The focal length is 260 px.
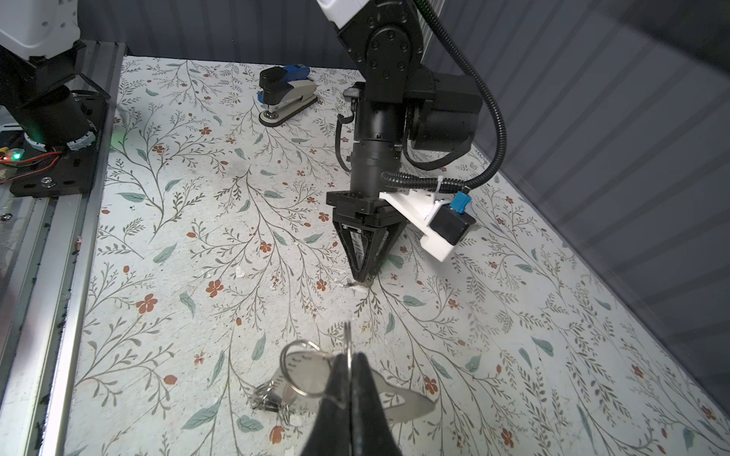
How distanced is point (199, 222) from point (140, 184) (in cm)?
10.4

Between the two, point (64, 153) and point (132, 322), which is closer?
point (132, 322)

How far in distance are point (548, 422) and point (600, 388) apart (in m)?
0.105

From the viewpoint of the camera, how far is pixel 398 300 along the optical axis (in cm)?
33.8

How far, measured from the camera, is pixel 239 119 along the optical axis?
0.480 metres

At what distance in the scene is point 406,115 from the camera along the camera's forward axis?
28.1 cm

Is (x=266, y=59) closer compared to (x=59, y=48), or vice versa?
(x=59, y=48)

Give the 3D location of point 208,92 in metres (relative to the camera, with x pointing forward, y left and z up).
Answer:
(0.510, 0.284, 0.241)

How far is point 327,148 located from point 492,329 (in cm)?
38.7

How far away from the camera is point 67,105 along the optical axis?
1.064 ft

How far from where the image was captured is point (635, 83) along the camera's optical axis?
0.403 metres

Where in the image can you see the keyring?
[399,401]

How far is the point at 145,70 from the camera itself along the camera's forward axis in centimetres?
50.2

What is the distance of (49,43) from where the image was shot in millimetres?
259

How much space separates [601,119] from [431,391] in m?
0.516

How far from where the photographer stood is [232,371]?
0.252m

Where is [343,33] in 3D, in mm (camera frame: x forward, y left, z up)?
(215, 6, 148)

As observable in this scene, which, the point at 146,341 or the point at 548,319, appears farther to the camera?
the point at 548,319
